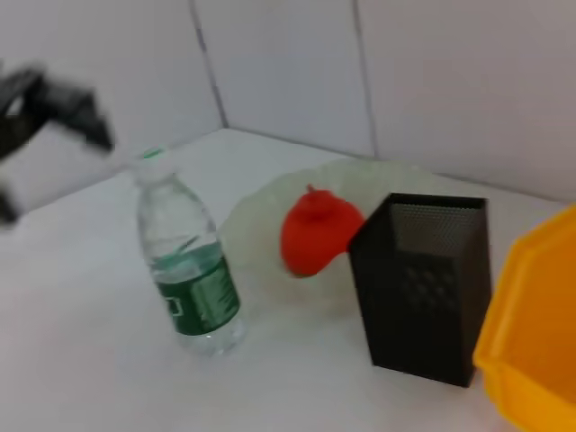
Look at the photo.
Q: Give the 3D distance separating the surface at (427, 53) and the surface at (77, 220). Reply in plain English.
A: Straight-line distance, the surface at (427, 53) to the surface at (77, 220): 53.2 cm.
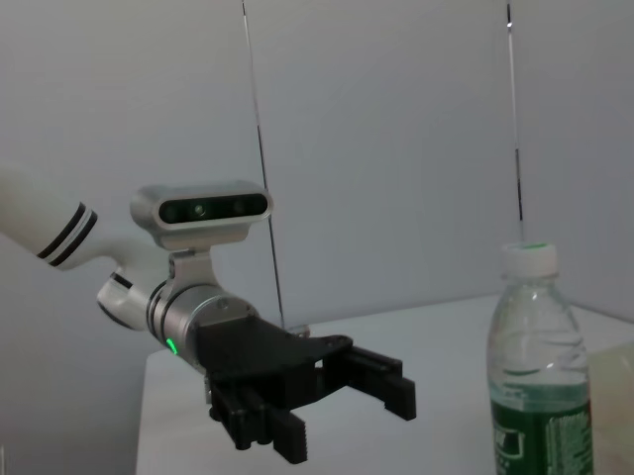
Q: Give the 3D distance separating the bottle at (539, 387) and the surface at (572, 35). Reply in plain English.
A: Straight-line distance, the bottle at (539, 387) to the surface at (572, 35): 59.8 cm.
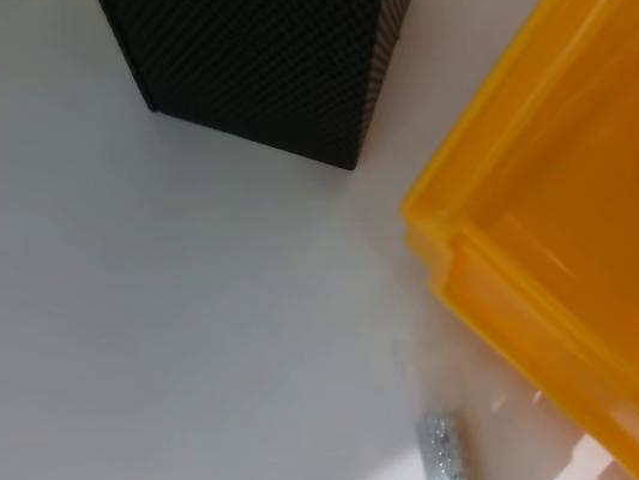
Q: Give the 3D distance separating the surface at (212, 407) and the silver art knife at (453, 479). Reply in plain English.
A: Straight-line distance, the surface at (212, 407) to the silver art knife at (453, 479): 7.2 cm.
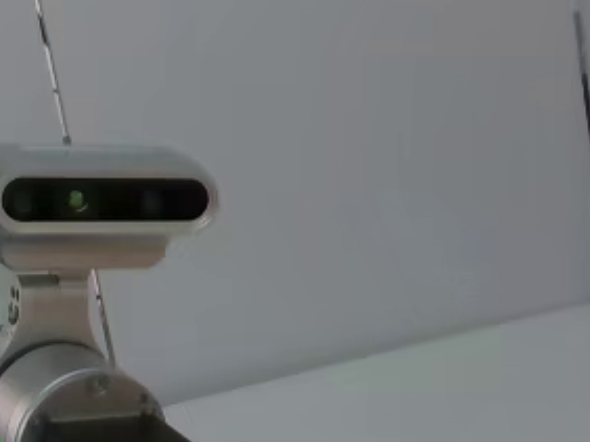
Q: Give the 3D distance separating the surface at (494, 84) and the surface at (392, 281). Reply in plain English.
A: Straight-line distance, the surface at (494, 84) to the surface at (392, 281): 16.7 cm.
